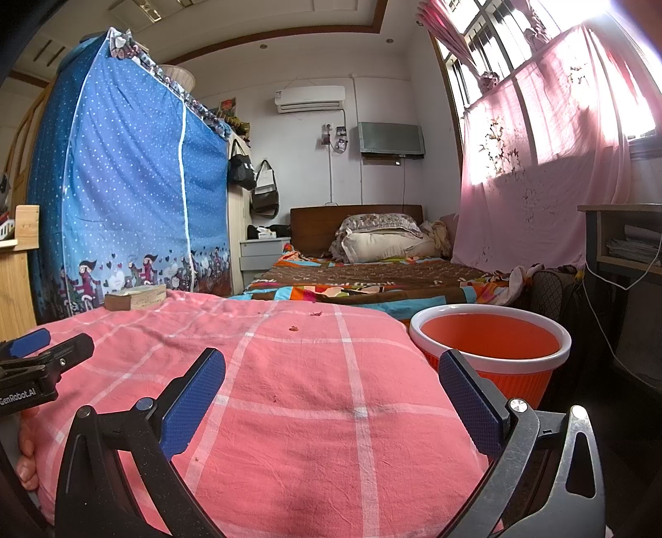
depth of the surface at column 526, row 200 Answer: The surface at column 526, row 200 lies at roughly 1.021 metres from the camera.
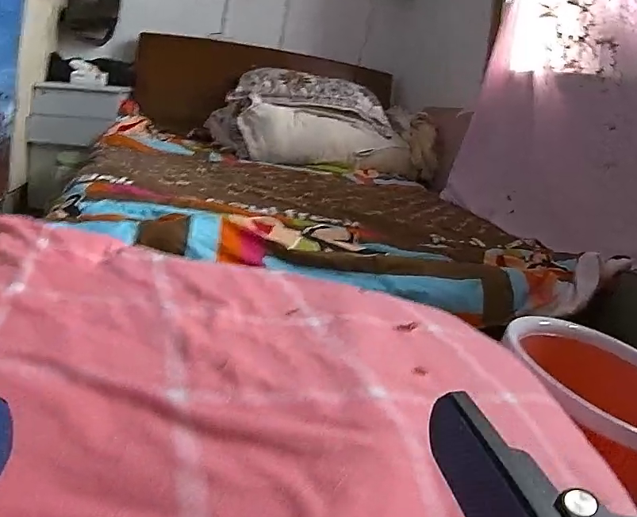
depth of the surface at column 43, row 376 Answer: The surface at column 43, row 376 lies at roughly 0.201 metres from the camera.
